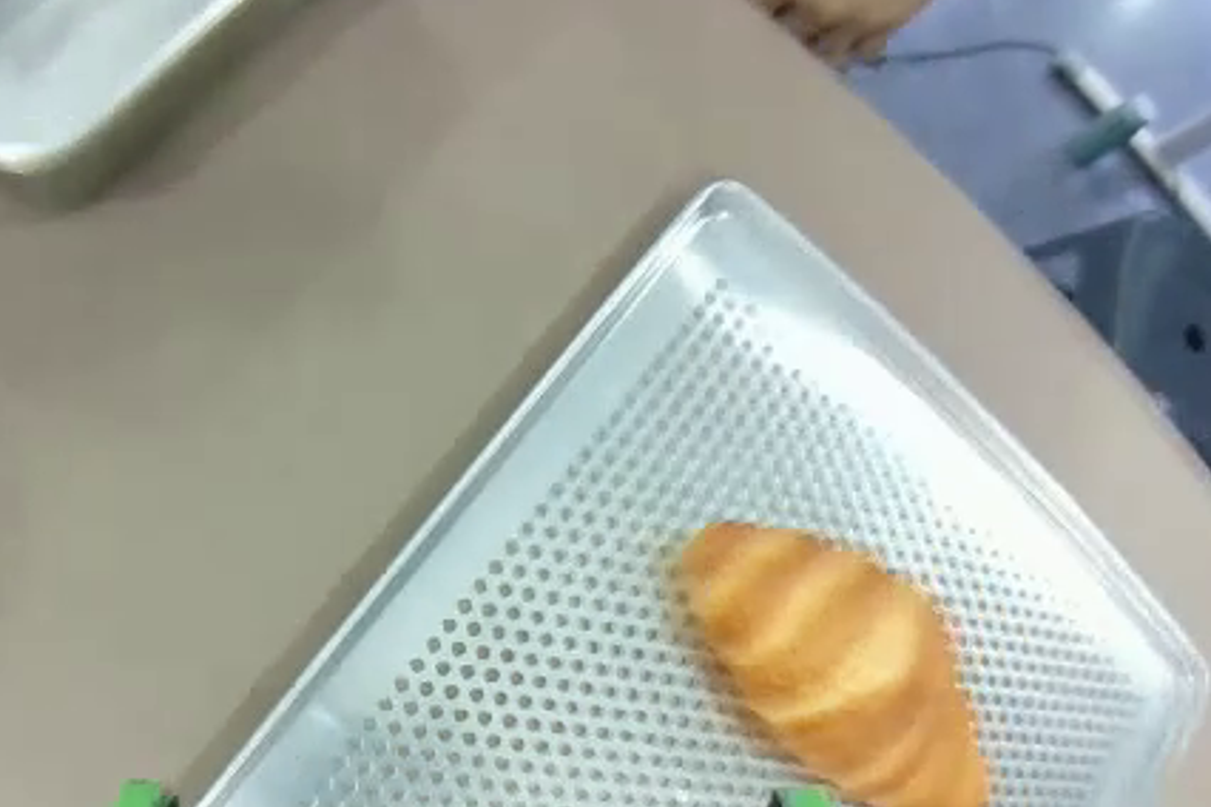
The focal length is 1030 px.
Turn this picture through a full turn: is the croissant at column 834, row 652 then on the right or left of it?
right
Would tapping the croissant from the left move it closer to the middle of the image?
no
